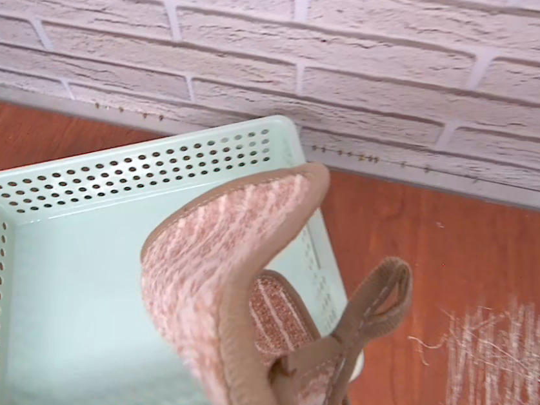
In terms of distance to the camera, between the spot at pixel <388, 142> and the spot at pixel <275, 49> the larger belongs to the spot at pixel <388, 142>.
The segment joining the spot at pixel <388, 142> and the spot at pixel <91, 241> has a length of 35.7 centimeters.
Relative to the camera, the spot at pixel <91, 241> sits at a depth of 50.2 centimeters.
